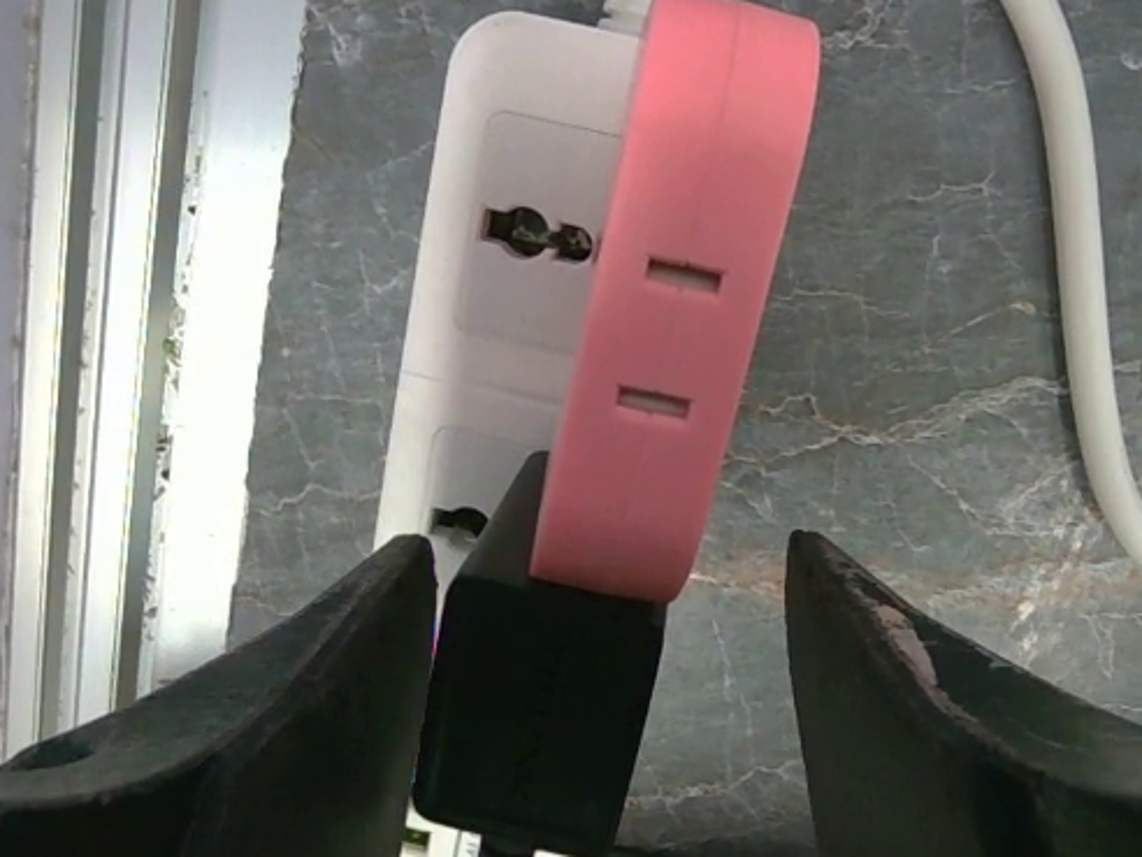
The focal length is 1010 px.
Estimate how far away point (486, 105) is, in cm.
15.2
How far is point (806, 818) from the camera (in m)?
0.21
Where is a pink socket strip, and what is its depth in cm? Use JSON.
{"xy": [729, 63], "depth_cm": 9.1}
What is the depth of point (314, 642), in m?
0.10
